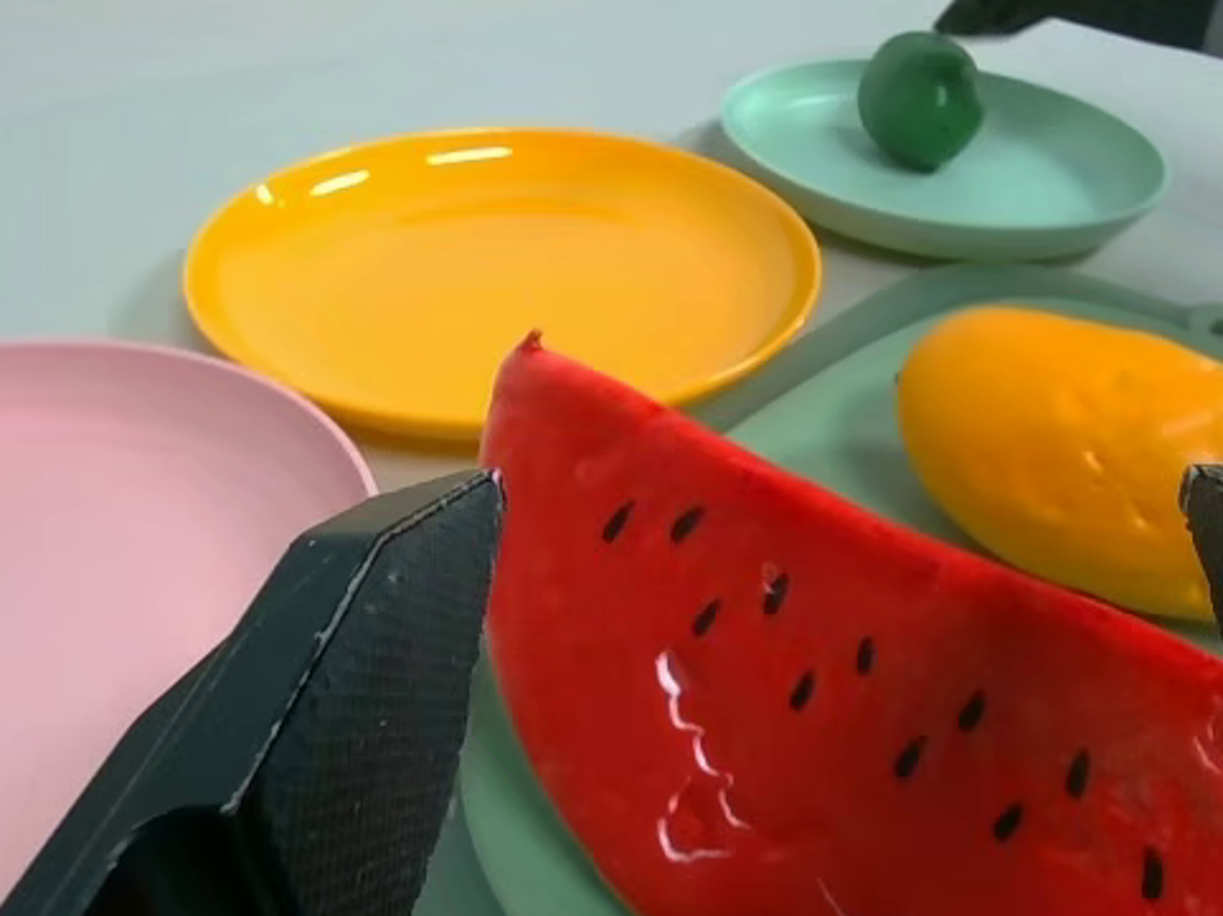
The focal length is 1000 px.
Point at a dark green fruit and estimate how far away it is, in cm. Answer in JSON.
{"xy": [917, 92], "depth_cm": 42.3}
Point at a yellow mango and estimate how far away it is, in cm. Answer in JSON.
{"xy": [1051, 430], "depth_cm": 22.0}
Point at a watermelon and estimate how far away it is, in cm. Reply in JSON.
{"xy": [884, 772], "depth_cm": 13.2}
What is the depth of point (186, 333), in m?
0.300
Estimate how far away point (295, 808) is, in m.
0.060
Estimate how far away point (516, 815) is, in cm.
17.3
